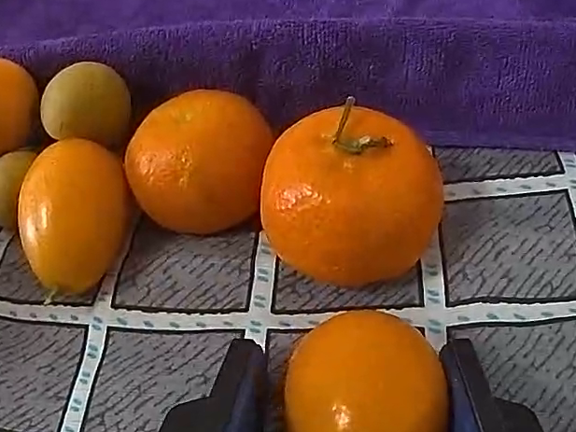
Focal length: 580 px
1. Looking at the round orange citrus fruit @ column 352, row 188, how wide is it? (Unit: cm)
4.0 cm
2. The round orange citrus fruit @ column 352, row 188 is how far from the camera? (Unit: cm)
11.9 cm
3. Depth estimate for the smaller orange fruit @ column 363, row 385, please. (Unit: cm)
9.7 cm
